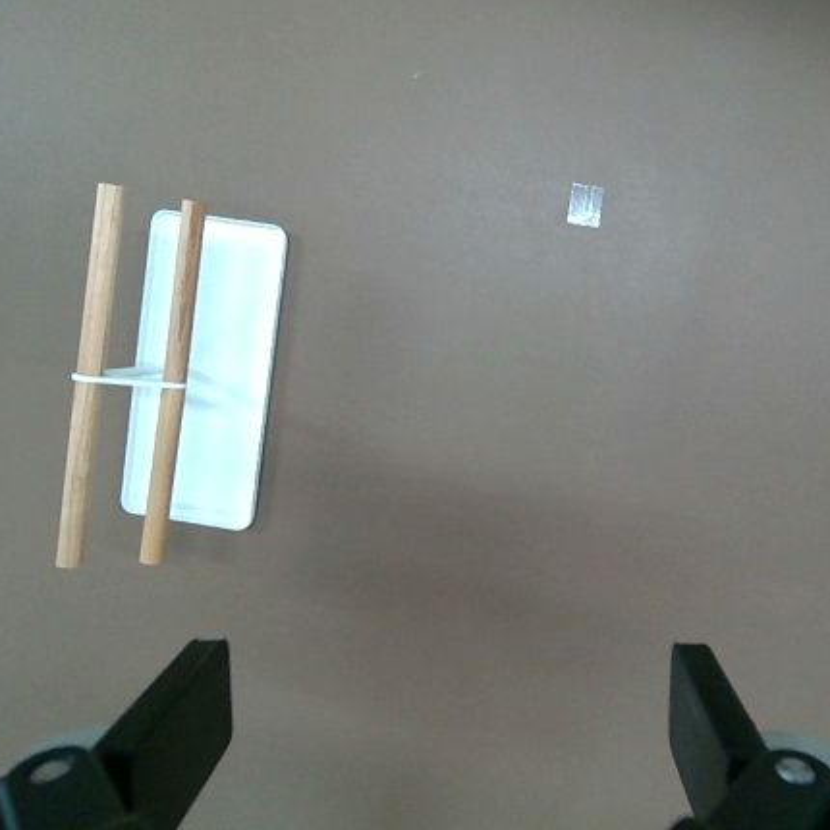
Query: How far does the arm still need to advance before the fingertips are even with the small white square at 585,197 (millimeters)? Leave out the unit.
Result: 411
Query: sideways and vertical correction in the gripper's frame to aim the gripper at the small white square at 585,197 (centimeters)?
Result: right by 7.4; up by 15.9
